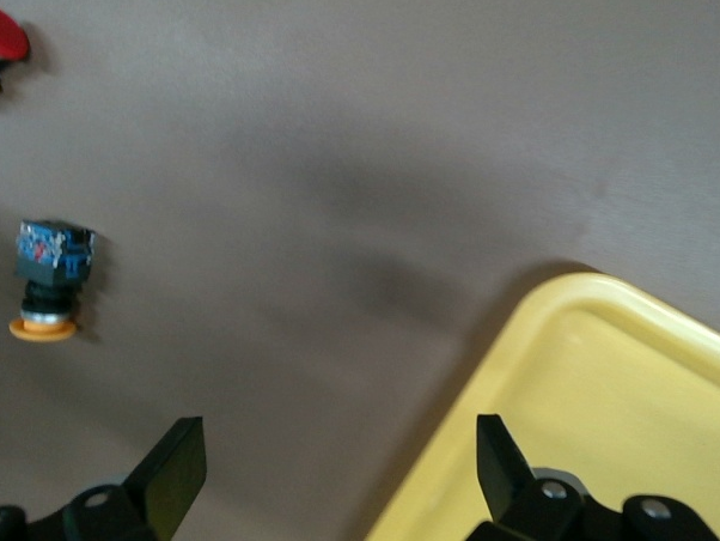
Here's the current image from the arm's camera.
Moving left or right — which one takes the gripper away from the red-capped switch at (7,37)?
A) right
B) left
A
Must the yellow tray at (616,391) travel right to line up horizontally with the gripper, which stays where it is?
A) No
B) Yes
A
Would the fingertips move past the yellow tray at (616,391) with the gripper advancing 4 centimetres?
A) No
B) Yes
A
